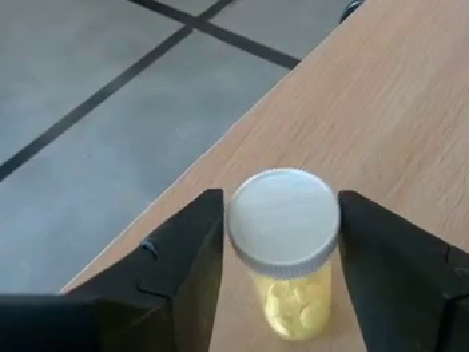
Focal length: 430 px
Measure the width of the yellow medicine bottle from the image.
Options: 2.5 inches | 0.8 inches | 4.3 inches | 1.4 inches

0.8 inches

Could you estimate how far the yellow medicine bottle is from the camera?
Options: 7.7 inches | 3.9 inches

3.9 inches

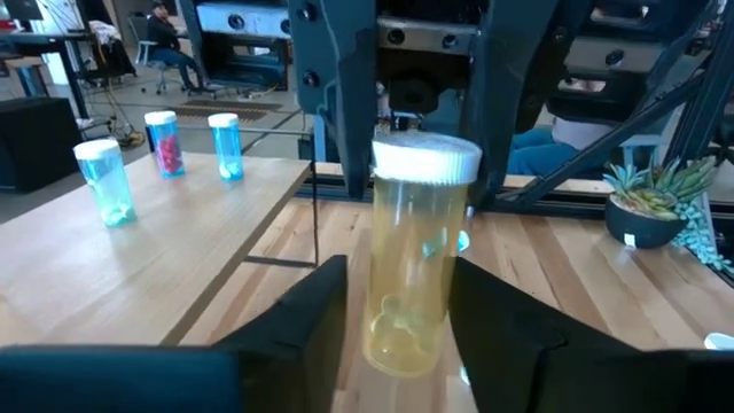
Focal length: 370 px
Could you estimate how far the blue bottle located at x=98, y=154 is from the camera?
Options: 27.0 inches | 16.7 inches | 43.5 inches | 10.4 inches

10.4 inches

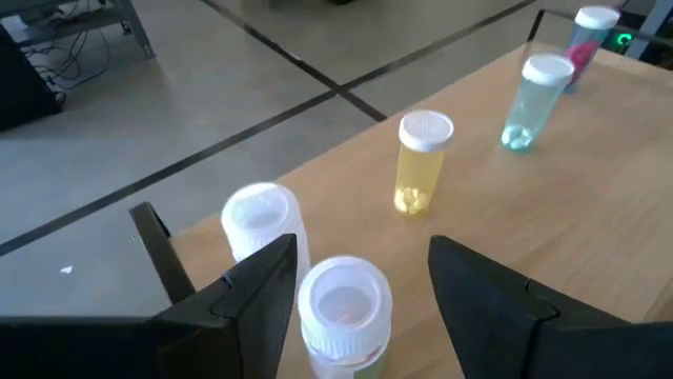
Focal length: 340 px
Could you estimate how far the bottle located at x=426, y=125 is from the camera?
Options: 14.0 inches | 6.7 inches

6.7 inches

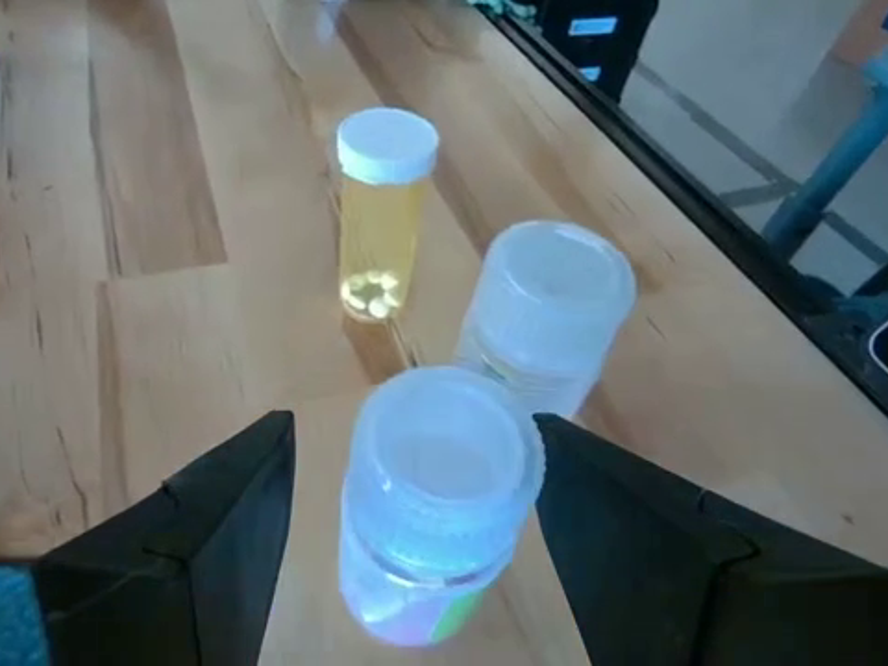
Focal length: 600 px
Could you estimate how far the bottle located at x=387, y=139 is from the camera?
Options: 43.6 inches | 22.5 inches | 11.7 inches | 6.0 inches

6.0 inches

